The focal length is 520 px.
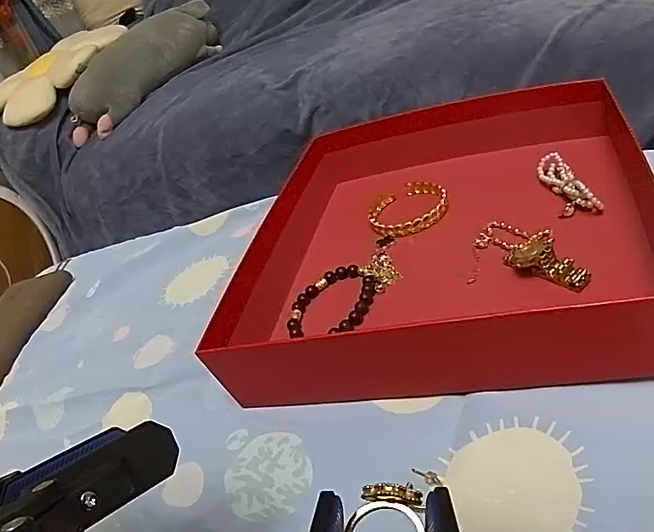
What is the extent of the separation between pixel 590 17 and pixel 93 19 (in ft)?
5.378

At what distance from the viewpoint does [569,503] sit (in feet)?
0.572

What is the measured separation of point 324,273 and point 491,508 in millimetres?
198

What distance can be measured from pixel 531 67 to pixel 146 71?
88.7cm

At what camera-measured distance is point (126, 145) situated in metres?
1.071

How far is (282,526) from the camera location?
220mm

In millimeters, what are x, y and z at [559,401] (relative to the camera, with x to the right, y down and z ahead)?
(103, 58, 211)

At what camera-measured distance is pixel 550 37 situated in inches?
26.43

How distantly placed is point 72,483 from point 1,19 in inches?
73.97

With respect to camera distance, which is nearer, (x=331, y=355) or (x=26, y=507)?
(x=26, y=507)

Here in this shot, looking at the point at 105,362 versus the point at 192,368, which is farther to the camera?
the point at 105,362

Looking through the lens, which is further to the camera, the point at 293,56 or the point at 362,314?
the point at 293,56

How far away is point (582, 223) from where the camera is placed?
0.294 metres

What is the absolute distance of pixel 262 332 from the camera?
0.322 meters

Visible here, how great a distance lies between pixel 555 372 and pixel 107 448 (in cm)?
18.1

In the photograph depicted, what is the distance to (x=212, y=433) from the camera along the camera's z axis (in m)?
0.285

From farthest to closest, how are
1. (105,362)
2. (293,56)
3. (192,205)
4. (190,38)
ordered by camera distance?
1. (190,38)
2. (192,205)
3. (293,56)
4. (105,362)

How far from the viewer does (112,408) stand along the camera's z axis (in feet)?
1.127

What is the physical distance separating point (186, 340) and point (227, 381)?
0.103 metres

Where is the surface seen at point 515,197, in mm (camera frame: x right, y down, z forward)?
(127, -50, 343)

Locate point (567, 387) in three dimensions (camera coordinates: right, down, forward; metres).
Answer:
(0.109, 0.052, 0.215)

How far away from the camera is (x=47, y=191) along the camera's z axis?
119.6 centimetres

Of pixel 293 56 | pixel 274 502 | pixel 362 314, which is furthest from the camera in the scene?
pixel 293 56
